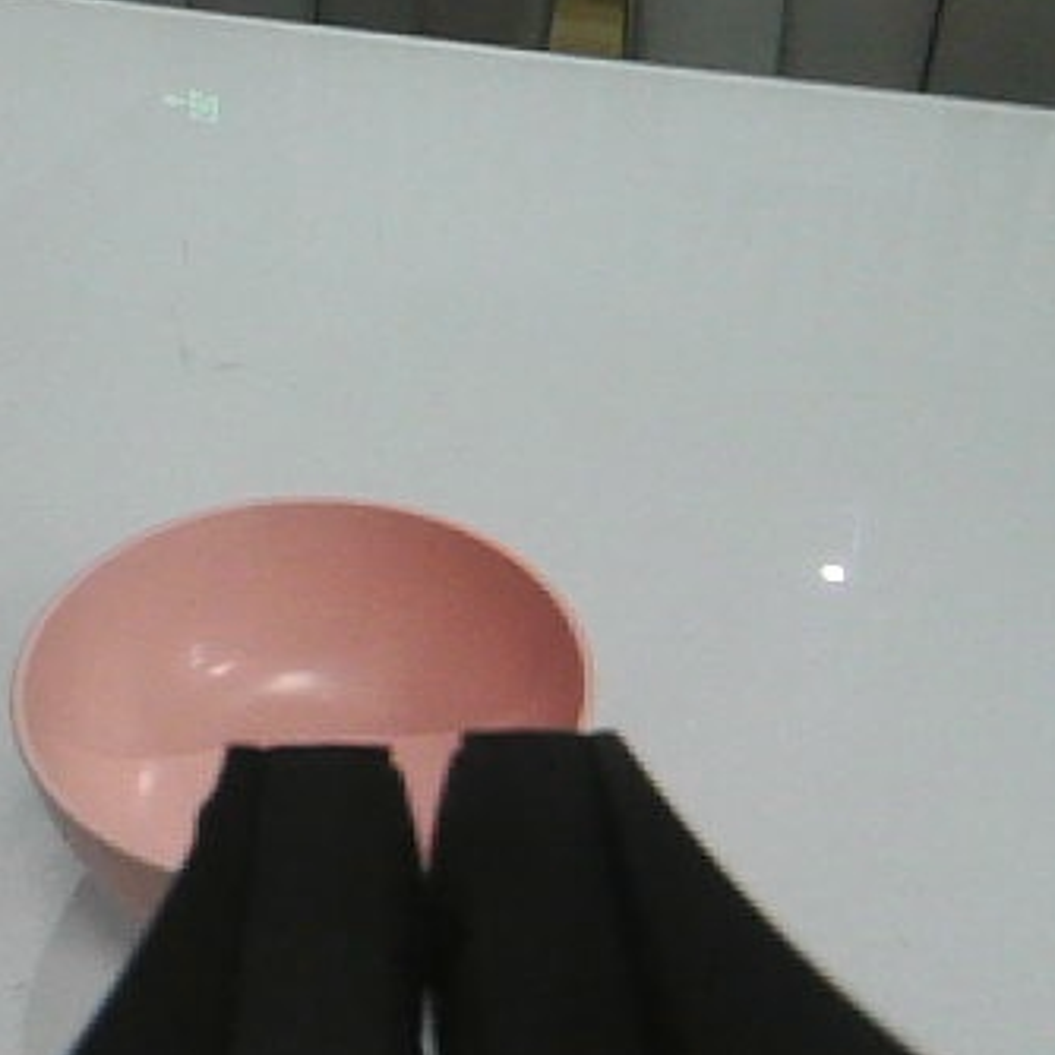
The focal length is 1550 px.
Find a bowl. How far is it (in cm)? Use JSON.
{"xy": [282, 623], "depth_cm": 41.1}
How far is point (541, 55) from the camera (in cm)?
88.3
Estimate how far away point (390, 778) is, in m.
0.11
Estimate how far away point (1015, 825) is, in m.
0.40
